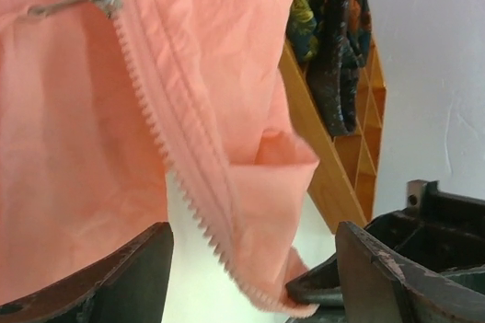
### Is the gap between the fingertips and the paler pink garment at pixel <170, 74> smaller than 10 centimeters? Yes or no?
Yes

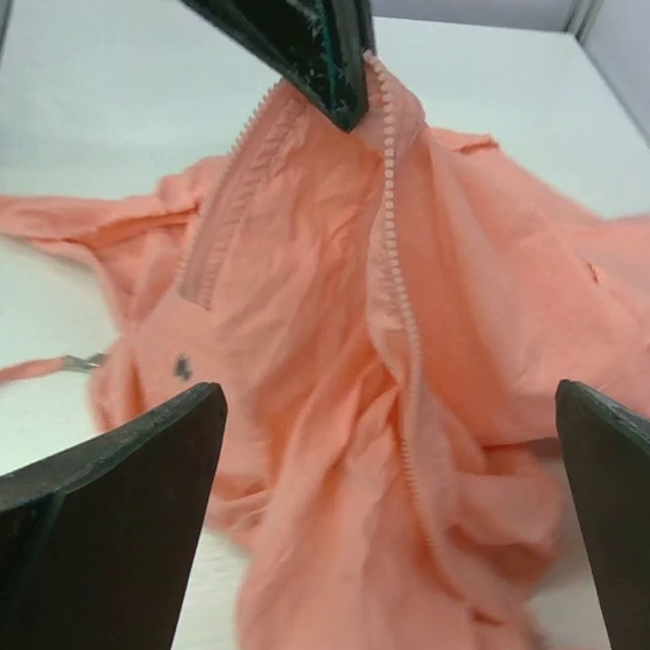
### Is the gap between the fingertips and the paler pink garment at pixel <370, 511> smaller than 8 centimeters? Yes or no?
No

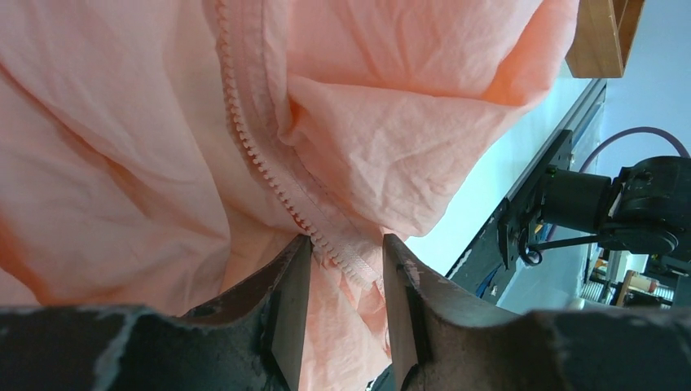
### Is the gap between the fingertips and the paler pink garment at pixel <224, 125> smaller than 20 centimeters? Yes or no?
Yes

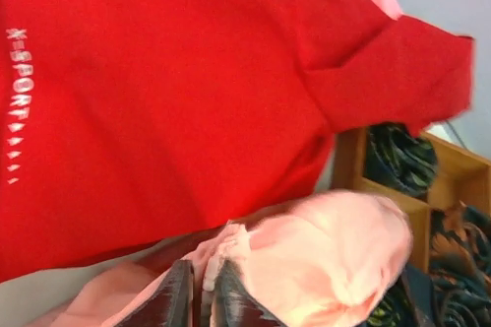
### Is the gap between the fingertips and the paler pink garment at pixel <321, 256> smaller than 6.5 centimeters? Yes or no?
No

